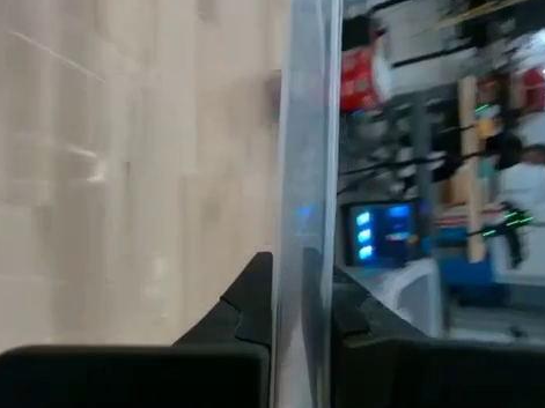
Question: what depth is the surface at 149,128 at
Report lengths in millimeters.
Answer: 277 mm

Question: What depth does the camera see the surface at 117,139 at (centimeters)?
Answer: 25.3 cm

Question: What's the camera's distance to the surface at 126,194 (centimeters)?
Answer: 25.9 cm

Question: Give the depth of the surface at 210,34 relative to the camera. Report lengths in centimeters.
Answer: 33.8 cm

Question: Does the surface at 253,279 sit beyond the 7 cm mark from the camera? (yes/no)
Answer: yes

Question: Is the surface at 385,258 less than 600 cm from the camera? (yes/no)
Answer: yes

